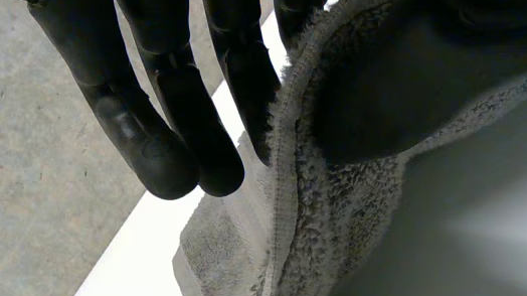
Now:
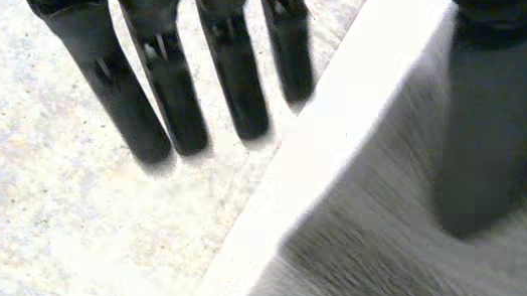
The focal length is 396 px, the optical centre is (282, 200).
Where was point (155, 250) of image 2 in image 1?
[41, 263]
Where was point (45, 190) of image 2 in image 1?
out of view
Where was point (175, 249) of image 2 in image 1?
[59, 262]
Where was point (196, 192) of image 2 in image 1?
[78, 219]
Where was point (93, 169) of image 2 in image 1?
out of view
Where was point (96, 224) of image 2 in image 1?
out of view
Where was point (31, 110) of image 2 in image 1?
out of view
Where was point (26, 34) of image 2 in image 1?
out of view
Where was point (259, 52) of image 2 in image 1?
hidden
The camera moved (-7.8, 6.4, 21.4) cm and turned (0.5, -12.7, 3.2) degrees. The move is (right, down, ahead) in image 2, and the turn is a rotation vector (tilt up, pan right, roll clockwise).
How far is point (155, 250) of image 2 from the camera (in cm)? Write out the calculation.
Same point in image 1: (41, 263)
Lens distortion: small
With the camera's turn undone = (41, 263) rotated by (-0.5, 12.7, -3.2) degrees = (152, 270)
Parallax in y = 270 - 250 = 20 px
Pixels from centre = 270 - 200 = 70 px
Depth = (focal length × move down - pixels from centre × move ahead) / parallax = (396 × 6.4 - 70 × 21.4) / 20 = (2534.4 - 1498) / 20 = 1036.4 / 20 = 51.8 cm
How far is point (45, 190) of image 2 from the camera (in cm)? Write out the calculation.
Same point in image 1: out of view, so can't triangulate
Depth ≈ 46.4 cm
